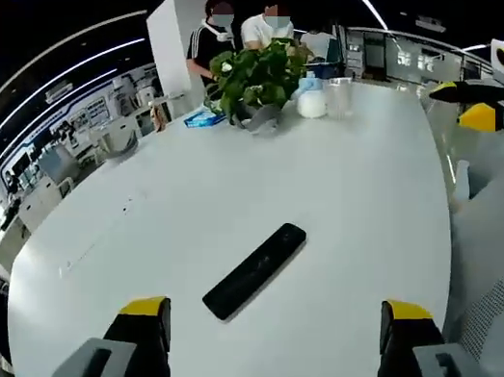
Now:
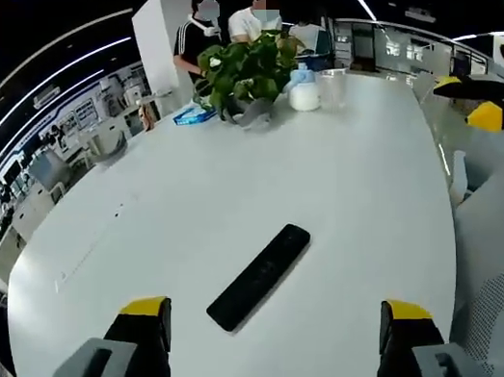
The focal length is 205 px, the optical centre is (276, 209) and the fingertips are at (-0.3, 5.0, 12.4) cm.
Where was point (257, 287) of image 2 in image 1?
[253, 279]
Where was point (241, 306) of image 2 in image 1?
[236, 295]
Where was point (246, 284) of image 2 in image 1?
[242, 275]
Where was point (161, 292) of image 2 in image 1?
[160, 292]
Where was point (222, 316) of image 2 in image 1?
[217, 304]
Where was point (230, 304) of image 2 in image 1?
[226, 293]
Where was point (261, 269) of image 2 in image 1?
[258, 262]
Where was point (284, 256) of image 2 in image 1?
[280, 252]
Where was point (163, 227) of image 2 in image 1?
[168, 223]
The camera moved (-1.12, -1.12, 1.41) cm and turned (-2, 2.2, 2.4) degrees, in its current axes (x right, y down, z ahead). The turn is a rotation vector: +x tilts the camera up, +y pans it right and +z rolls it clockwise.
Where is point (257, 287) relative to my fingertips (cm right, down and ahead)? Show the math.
In image 1: (253, 279)
Lens distortion: small
Without the rotation = (253, 279) rotated by (2, -2.2, -2.4) degrees = (248, 272)
Disparity in y = 272 - 287 = -15 px
Pixels from centre = 272 - 209 = 63 px
Depth = (focal length × move down - pixels from centre × move ahead) / disparity = (205 × (-1.12) - 63 × 1.41) / (-15) = (-229.6 - 88.83) / (-15) = -318.43 / (-15) = 21.2 cm
Right of the camera ≈ -2.1 cm
Down from the camera ≈ 8.6 cm
From the fingertips = (right, down, depth) - fingertips = (-2.1, 8.6, 21.2) - (-0.3, 5.0, 12.4) = (-1.8, 3.6, 8.8) cm
Between the fingers? no
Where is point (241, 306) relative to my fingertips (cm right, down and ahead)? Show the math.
In image 1: (236, 295)
Lens distortion: too large to triangulate
Depth ≈ 19.2 cm
Right of the camera ≈ -3.7 cm
Down from the camera ≈ 10.0 cm
From the fingertips = (right, down, depth) - fingertips = (-3.7, 10.0, 19.2) - (-0.3, 5.0, 12.4) = (-3.4, 5.0, 6.8) cm
Between the fingers? no
